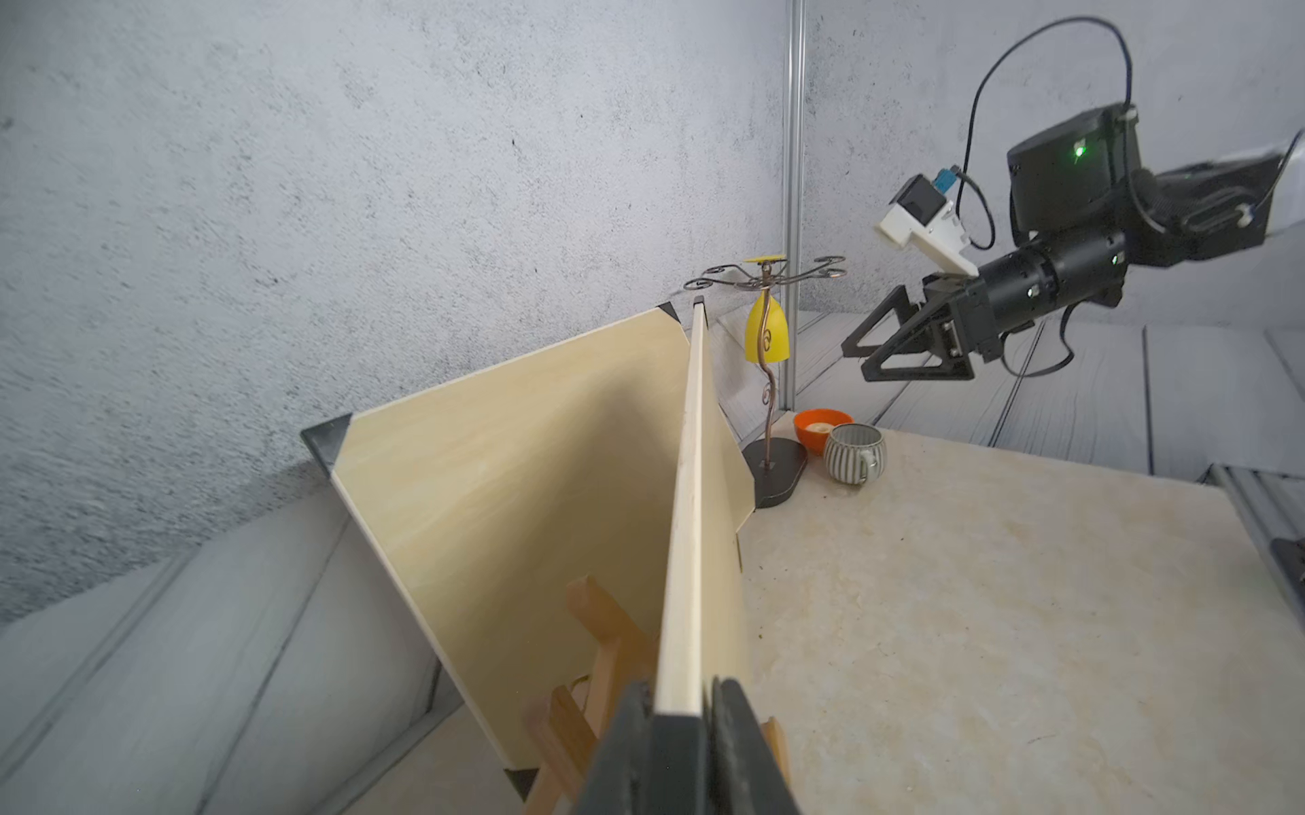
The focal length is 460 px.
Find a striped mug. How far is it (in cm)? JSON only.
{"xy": [854, 451], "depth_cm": 66.5}
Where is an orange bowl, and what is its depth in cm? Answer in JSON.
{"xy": [813, 439], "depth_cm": 75.6}
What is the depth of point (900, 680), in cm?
42.8
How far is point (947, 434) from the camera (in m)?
0.782
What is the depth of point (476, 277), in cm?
46.1
